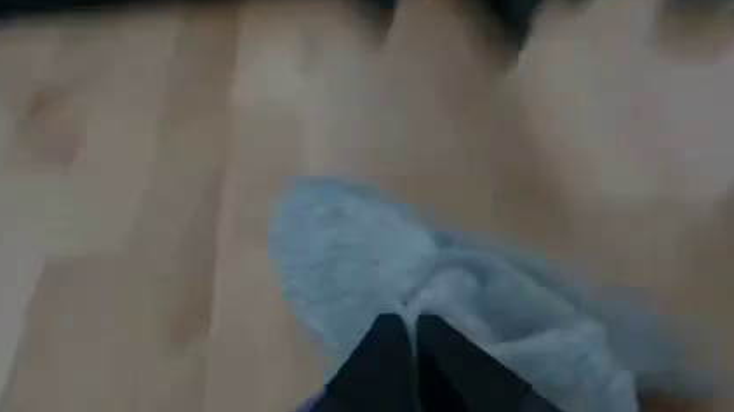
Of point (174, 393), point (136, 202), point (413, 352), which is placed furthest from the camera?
point (136, 202)

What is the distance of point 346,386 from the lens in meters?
0.072

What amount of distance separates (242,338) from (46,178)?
0.158 metres

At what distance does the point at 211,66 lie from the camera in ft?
1.185

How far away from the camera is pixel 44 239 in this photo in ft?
0.909

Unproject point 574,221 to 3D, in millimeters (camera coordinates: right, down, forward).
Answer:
(98, 8, 268)

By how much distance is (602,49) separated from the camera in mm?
351

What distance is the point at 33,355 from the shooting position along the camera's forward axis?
0.772ft

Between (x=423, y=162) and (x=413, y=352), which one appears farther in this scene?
(x=423, y=162)

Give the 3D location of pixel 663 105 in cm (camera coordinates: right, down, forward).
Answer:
(16.4, -5.5, 31.7)

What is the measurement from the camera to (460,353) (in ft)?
0.277

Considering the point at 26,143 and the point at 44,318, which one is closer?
the point at 44,318

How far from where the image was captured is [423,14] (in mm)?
384

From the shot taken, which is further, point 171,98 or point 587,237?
point 171,98

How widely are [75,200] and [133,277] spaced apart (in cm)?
6.6

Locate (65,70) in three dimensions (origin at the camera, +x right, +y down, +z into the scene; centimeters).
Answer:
(-19.8, -8.9, 36.8)

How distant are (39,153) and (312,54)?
0.172 metres

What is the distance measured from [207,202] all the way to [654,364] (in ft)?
0.705

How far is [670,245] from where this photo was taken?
0.841 ft

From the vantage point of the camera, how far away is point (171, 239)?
0.895 ft

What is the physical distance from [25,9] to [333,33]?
236mm

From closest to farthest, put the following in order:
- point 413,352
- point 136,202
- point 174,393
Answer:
point 413,352 < point 174,393 < point 136,202

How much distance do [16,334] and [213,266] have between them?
91 mm
